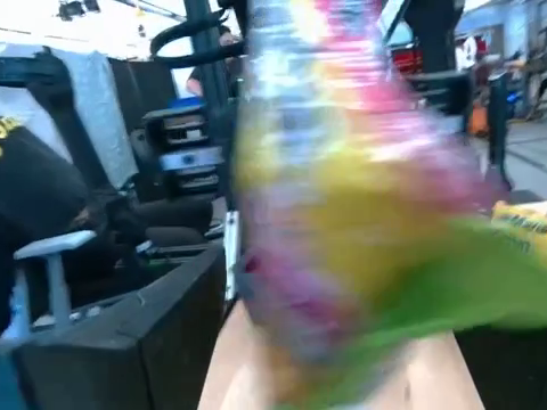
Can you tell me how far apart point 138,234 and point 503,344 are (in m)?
0.73

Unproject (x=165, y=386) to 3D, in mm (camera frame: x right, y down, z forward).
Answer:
(-20, 34, 69)

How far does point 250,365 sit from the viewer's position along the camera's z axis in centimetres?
42.5

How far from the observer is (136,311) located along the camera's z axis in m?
0.07

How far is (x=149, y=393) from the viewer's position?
0.209 ft

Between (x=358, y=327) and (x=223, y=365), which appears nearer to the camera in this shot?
(x=358, y=327)

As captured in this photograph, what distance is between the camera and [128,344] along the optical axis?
59mm

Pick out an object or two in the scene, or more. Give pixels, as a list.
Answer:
- packet (359, 216)

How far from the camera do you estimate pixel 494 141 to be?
2721 mm

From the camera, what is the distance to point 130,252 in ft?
2.36

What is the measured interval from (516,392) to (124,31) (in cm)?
451.1

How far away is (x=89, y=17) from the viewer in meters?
3.69

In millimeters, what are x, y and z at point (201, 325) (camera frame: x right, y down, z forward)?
(-16, 27, 85)

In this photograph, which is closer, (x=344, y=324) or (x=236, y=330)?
(x=344, y=324)

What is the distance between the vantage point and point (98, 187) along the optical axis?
0.73 metres

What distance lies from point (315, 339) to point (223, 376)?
0.38 metres

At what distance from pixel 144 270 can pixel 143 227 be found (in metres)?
0.09

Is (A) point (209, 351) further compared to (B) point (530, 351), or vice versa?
(A) point (209, 351)
